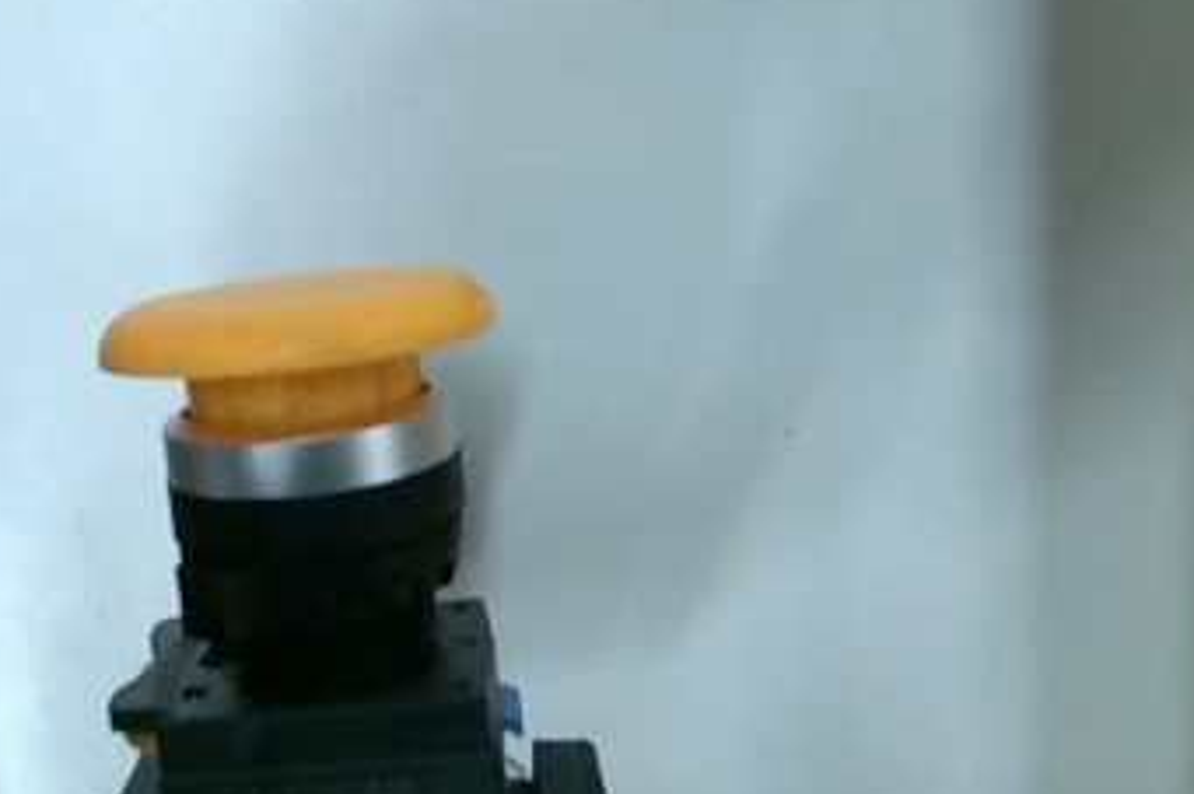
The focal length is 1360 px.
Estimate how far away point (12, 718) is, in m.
0.202
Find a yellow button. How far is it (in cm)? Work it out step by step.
Position in the image: (281, 355)
Opposite edges: (157, 373), (480, 330)
Span in the image = √((480 − 157)² + (373 − 330)²) = 326 px
Real span ≈ 3.2 cm
Distance from the camera = focal length × real span / span in the image = 1360 × 3.2 / 326 = 13.3 cm
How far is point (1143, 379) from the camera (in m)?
0.196
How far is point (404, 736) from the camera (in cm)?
12.6
